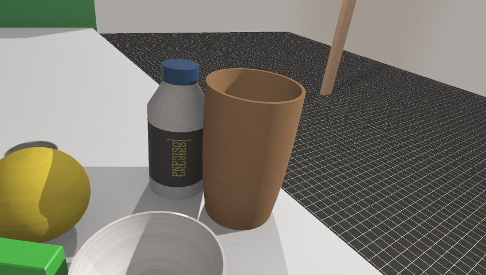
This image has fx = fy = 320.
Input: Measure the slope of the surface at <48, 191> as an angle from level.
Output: 52 degrees
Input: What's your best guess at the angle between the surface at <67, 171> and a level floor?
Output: 49 degrees
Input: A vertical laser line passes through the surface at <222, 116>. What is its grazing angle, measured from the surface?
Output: 0 degrees
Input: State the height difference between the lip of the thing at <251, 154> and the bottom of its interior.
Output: 118 millimetres
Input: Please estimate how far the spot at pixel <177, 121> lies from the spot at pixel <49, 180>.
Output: 97 millimetres
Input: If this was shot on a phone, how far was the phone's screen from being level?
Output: 62 degrees
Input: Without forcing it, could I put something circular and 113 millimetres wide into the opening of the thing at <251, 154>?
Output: No
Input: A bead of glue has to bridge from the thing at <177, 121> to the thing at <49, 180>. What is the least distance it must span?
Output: 54 millimetres
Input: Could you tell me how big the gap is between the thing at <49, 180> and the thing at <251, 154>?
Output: 87 millimetres
